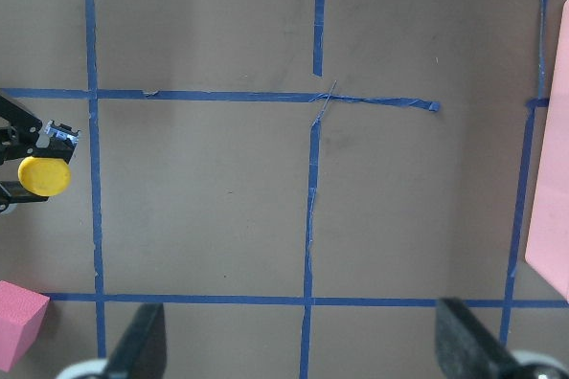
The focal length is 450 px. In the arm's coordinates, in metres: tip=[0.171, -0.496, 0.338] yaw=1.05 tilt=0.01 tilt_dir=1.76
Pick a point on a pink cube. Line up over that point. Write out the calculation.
Pink cube: pixel (4, 319)
Spot straight below the gripper: (274, 174)
Gap right in the image ≈ -0.285 m
Gap up in the image ≈ -0.138 m
Image right, in the arm's axes = (cos(yaw), sin(yaw)) = (cos(1.05), sin(1.05)) = (0.498, 0.867)
Image up, in the arm's axes = (-sin(yaw), cos(yaw)) = (-0.867, 0.498)
Move = gap right · image right + gap up · image up = -0.285 · (0.498, 0.867) + (-0.138) · (-0.867, 0.498) = (-0.022, -0.316) m
Goal = tip + move = (0.171, -0.496) + (-0.022, -0.316) = (0.149, -0.812) m
Length of the move = √((-0.022)² + (-0.316)²) = 0.317 m
Lined up to begin with (within 0.02 m)? 0.317 ≥ 0.02, so no
